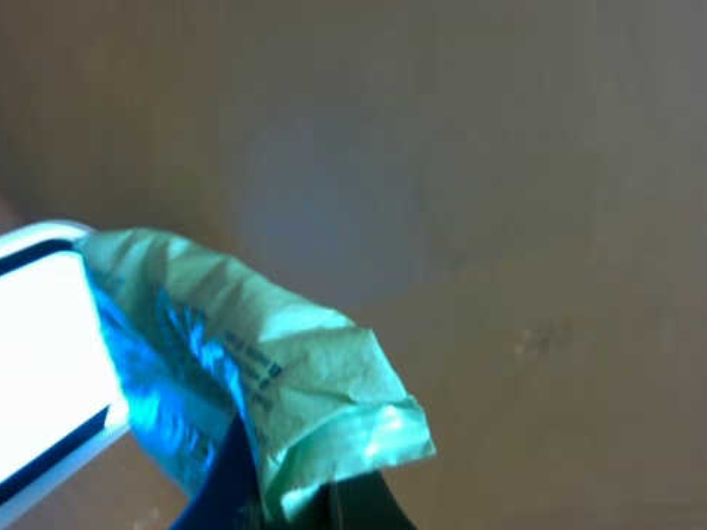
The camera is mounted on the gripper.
Need depth of the point at [202, 100] from the camera. Write numbers in words.

Eight inches

Tell me the distance from the viewpoint to the point at [276, 361]. Write numbers in words.

Three inches

Where along the depth axis is the point at [553, 230], counting from the camera? Write numbers in words.

Seven inches

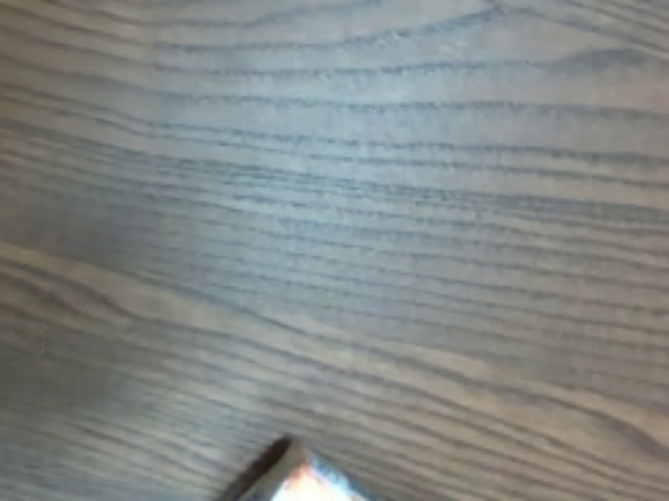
Need depth of the point at [298, 254] from the camera. Write numbers in words.

Twelve inches

Tell me the distance from the viewpoint to the point at [375, 216]. Write numbers in words.

Twelve inches

Where along the depth axis is the point at [667, 392], counting from the camera? Write numbers in words.

Fourteen inches

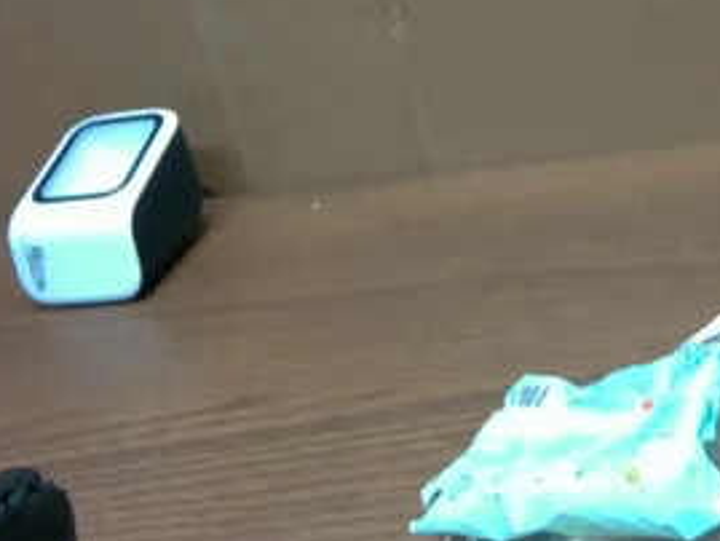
Need depth of the point at [9, 60] from the camera. Write numbers in words.

Twenty-eight inches

Tell me the distance from the viewpoint to the point at [622, 151]. Write numbers in words.

Twenty-four inches

Where along the depth axis is the point at [148, 103], counting from the camera? Write numbers in words.

Twenty-seven inches

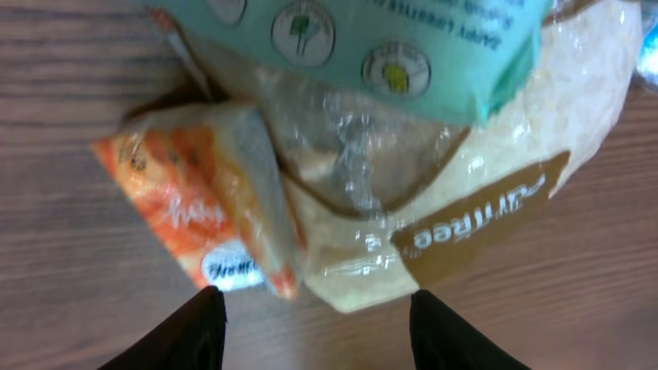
Need depth of the point at [217, 257] from the camera. Write numbers in words.

Five inches

Tell me the distance from the viewpoint to the point at [80, 60]. Write numbers in words.

Four inches

Where along the depth axis is the point at [183, 72], counting from the camera? Write numbers in words.

Five inches

